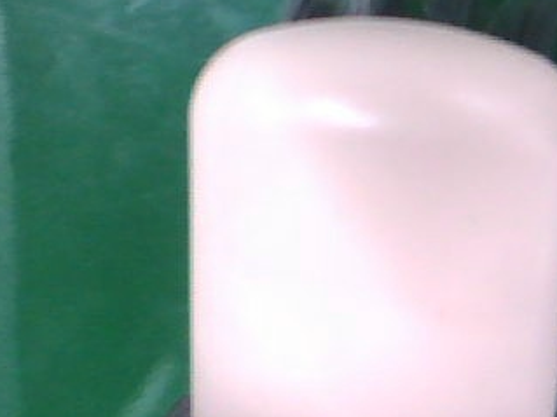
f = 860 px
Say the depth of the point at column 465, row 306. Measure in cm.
about 8.7 centimeters
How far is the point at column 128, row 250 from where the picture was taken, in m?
about 0.180 meters
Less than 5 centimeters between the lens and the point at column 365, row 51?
no
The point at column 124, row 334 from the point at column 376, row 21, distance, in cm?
about 11.6 centimeters
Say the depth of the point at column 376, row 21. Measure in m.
about 0.092 meters
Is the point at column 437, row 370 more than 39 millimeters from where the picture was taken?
yes
